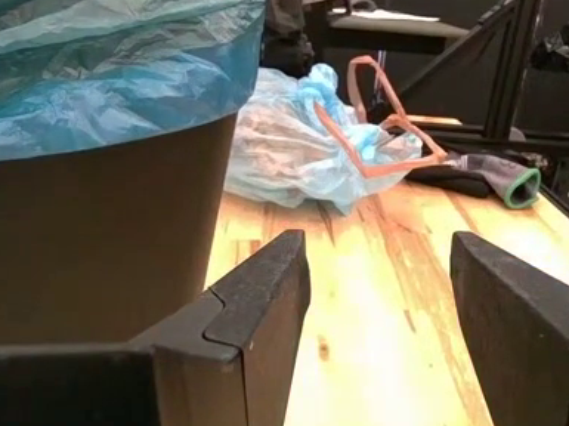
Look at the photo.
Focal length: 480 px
<question>you're the gripper. is the bag at (64, 34) less than 30 cm from your fingertips? Write 1 for yes and 0 for no.</question>
<answer>1</answer>
